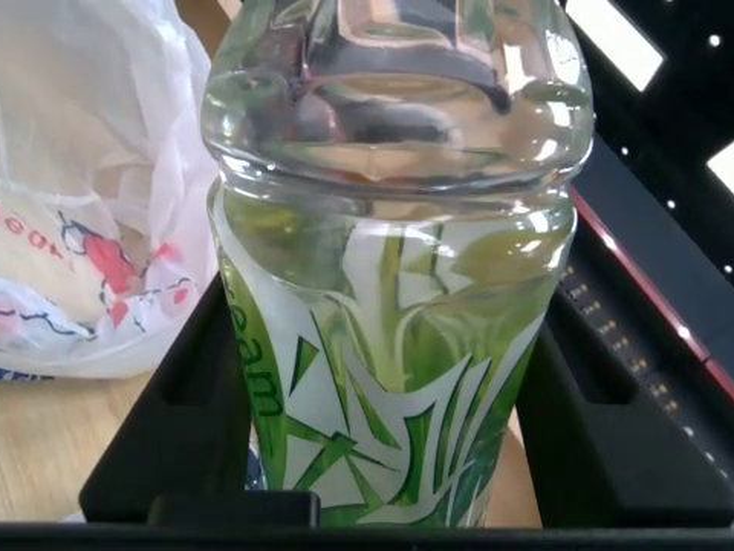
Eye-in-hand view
When the bag near (23, 184) and the bottle near (390, 231) are compared by camera distance, the farther is the bag.
The point at (728, 323) sits deeper in the scene than the point at (57, 245), by 1953 millimetres.
The distance from the camera to the point at (401, 472) is 88 millimetres.
The depth of the point at (641, 475) is 69 millimetres.
In camera coordinates, the point at (263, 103) has a depth of 77 millimetres.
From the viewpoint of this photo, the point at (178, 283) is 328 millimetres away.
The point at (150, 176) is at a depth of 376 millimetres.
